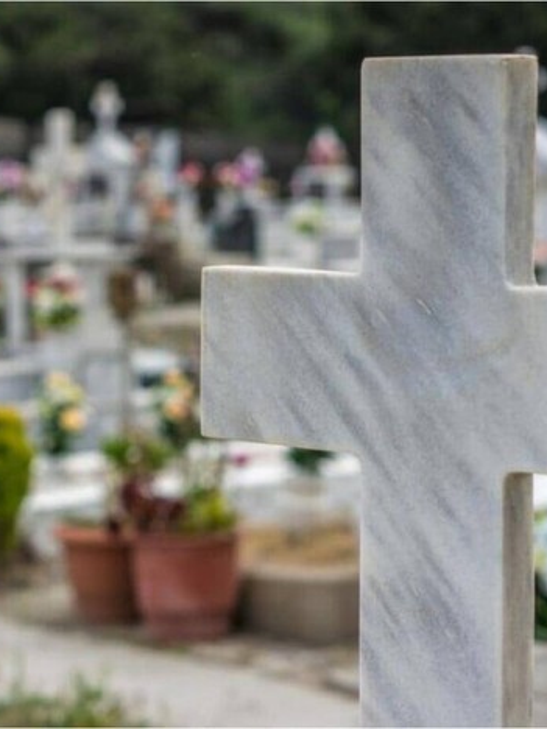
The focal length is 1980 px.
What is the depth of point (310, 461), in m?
10.414
